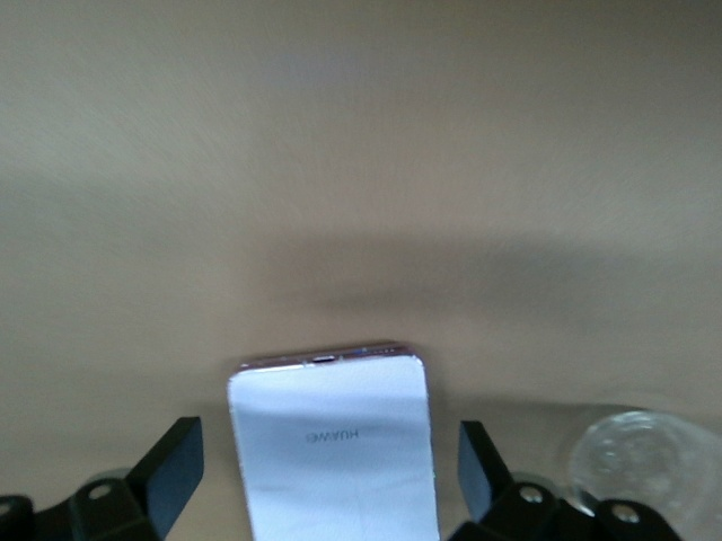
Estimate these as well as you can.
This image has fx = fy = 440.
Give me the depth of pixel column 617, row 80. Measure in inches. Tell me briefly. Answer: Pixel column 617, row 80 sits about 6.8 inches away.
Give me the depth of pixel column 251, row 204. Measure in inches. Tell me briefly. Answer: Pixel column 251, row 204 sits about 6.7 inches away.
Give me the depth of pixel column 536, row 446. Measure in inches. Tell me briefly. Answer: Pixel column 536, row 446 sits about 7.6 inches away.
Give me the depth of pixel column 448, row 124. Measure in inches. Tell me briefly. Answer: Pixel column 448, row 124 sits about 6.7 inches away.
